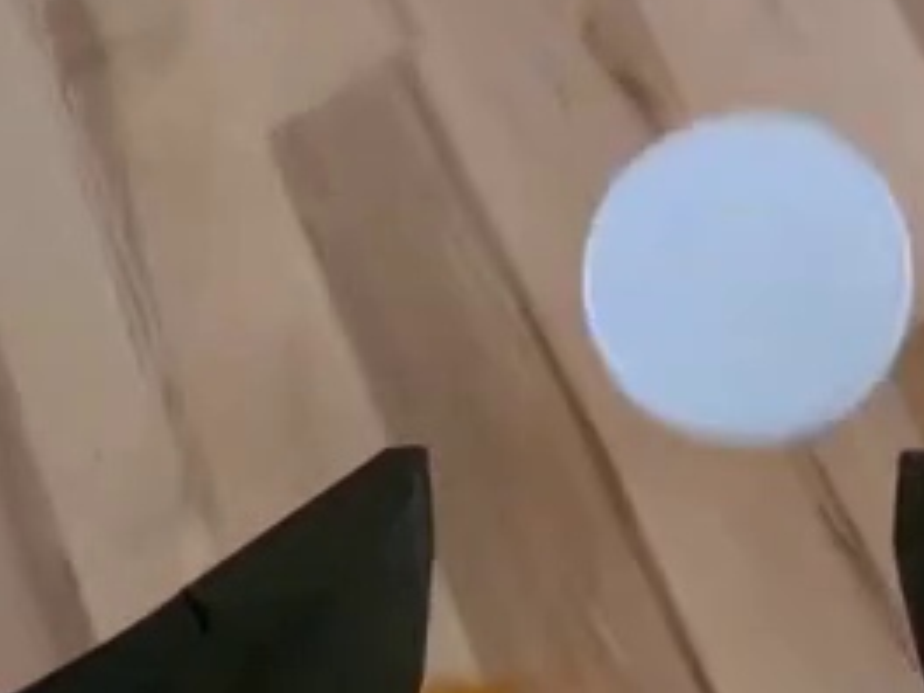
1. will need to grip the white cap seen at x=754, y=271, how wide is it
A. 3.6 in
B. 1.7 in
B.
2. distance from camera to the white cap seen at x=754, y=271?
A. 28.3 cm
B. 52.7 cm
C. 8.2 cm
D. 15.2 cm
D.
